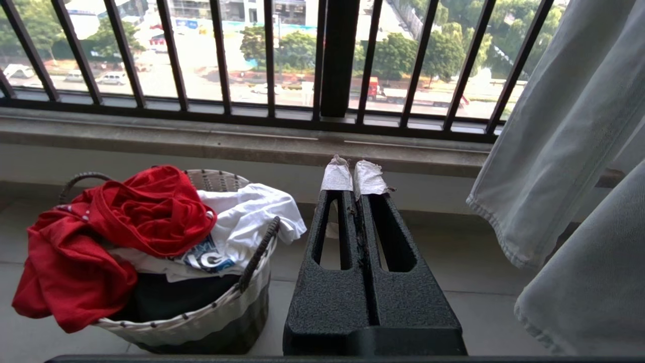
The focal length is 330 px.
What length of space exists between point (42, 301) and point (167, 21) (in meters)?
0.657

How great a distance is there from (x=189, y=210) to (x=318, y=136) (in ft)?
1.581

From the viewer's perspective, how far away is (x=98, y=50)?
0.894 metres

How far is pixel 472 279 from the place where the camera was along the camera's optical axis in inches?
38.01

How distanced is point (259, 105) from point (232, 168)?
206 millimetres

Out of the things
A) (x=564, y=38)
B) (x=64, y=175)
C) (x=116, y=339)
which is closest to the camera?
(x=564, y=38)

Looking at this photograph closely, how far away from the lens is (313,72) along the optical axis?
94.0 centimetres

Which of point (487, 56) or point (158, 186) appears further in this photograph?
point (487, 56)

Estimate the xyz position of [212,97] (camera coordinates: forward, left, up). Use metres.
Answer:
(0.982, 0.334, 0.250)

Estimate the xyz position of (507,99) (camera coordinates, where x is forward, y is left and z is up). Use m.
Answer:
(0.897, -0.496, 0.222)

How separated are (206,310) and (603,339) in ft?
1.800

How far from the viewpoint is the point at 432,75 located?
90.7cm

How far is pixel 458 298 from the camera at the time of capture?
3.013 feet

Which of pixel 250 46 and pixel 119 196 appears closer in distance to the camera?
pixel 119 196

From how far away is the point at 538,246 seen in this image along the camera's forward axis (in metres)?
0.510

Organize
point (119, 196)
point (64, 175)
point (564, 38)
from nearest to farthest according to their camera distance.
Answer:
point (564, 38) < point (119, 196) < point (64, 175)

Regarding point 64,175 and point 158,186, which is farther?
point 64,175

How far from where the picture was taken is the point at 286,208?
656mm

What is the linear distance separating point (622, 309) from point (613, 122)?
0.738 ft

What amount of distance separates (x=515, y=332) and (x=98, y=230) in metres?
0.979

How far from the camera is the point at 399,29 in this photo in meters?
0.839

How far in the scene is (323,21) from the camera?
0.829 metres

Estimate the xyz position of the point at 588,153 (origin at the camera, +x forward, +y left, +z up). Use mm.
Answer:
(429, -344, 37)
